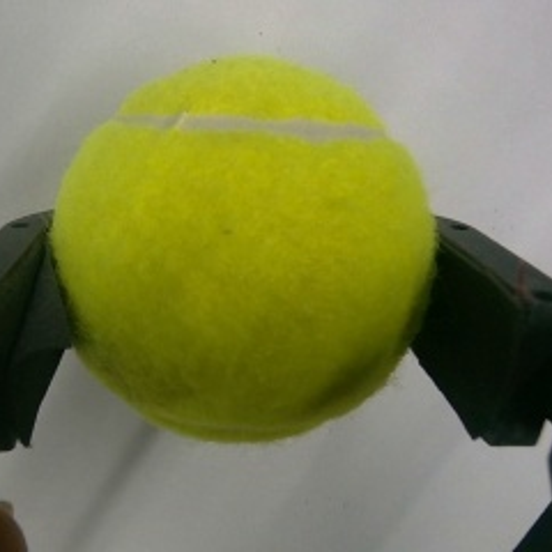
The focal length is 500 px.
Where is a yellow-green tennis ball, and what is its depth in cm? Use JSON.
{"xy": [244, 231], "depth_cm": 6.9}
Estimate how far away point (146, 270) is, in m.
0.073
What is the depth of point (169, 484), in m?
0.144
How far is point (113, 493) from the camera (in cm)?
14.2
